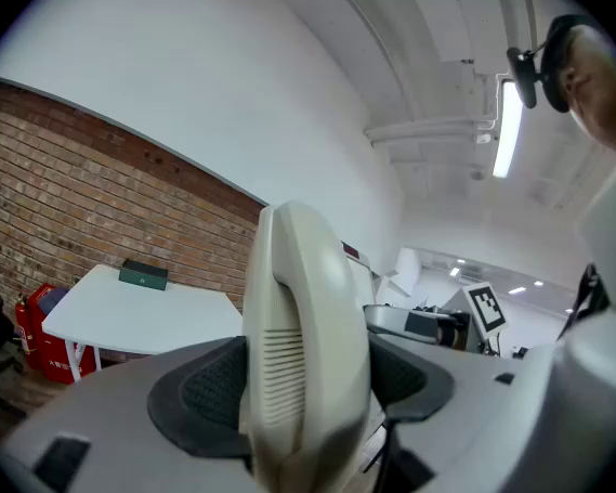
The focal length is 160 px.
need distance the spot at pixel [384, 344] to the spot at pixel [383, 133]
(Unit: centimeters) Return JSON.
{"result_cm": 230.6}
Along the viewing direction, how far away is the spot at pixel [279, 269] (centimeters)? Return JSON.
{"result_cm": 8.1}
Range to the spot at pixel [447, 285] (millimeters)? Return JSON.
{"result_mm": 4949}
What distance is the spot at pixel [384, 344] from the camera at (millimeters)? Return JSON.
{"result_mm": 65}
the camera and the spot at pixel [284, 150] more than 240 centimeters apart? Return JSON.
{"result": false}
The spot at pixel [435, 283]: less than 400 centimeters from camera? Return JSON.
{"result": false}
